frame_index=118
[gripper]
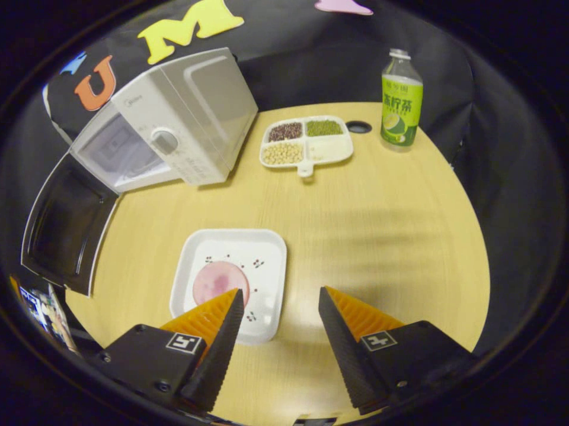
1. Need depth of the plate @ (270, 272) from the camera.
Approximately 8.5 inches.
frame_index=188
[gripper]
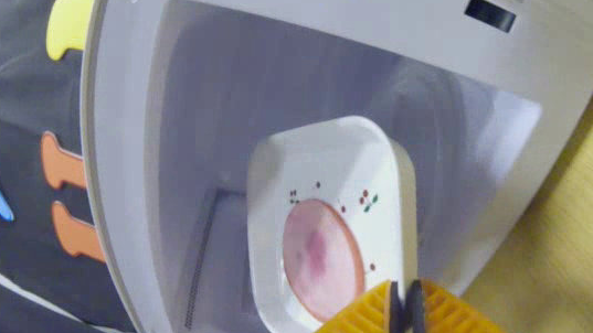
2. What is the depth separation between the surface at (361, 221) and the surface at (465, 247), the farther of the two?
It's 1.0 inches deeper.
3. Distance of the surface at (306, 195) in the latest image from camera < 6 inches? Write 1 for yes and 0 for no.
0
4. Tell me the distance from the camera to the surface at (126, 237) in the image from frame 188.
The surface at (126, 237) in the image from frame 188 sits about 7.1 inches away.
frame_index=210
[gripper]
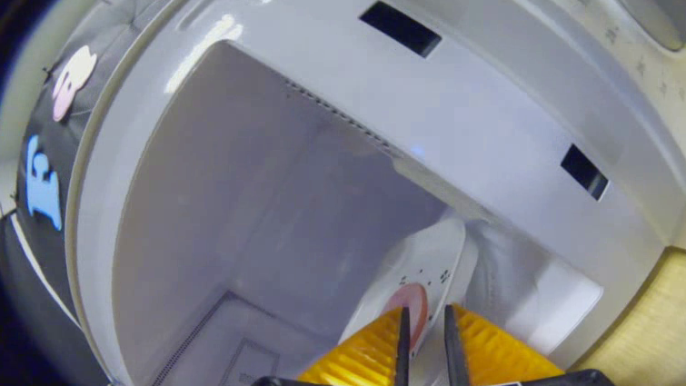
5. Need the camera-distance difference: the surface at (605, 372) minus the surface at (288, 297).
I'd say -11.3 inches.
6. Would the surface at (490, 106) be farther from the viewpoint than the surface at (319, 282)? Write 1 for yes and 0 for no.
0
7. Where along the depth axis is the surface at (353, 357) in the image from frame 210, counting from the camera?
Around 3.6 inches.
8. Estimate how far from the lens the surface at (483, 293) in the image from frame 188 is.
Around 8.8 inches.
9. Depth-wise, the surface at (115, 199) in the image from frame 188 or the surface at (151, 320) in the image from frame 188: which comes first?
The surface at (115, 199) in the image from frame 188.
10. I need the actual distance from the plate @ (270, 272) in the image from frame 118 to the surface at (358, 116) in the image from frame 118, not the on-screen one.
Around 15.8 inches, point to point.
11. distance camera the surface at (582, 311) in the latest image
Looks like 3.3 inches.
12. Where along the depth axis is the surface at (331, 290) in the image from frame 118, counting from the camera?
Around 5.2 inches.
